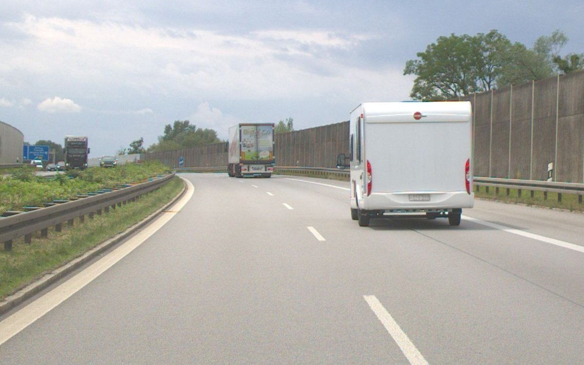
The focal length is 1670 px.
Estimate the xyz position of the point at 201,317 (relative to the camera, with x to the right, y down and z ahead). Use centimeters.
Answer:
(-85, 126, 1579)

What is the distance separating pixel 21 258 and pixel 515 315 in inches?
322

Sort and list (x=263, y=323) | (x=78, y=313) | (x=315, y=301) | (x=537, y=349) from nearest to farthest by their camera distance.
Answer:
(x=537, y=349), (x=263, y=323), (x=78, y=313), (x=315, y=301)

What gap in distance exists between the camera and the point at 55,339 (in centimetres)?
1406

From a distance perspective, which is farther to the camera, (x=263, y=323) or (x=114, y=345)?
(x=263, y=323)

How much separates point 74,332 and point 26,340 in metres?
0.71

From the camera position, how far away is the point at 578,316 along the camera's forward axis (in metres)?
15.6

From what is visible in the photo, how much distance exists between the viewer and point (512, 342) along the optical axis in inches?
530

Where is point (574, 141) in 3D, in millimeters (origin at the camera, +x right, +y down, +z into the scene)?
(9615, -1388, 56802)

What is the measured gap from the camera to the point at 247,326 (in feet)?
49.3

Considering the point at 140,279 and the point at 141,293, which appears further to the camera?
the point at 140,279

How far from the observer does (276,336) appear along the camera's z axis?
14.2 meters

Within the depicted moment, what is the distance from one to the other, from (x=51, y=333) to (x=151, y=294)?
162 inches

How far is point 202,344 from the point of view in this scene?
13.6 metres

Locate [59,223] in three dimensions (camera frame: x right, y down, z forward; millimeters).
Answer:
(-3310, 583, 23794)

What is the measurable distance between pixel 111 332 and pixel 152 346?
1.11 m

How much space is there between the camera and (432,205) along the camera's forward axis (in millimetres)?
33246

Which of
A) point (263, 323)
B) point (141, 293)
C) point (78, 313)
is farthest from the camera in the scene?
point (141, 293)

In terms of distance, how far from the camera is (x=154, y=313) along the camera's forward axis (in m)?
16.4

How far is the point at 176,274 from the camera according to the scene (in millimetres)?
21592

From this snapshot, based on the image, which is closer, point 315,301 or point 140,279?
point 315,301

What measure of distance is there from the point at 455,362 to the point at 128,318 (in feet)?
14.5

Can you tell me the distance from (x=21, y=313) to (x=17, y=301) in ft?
1.00
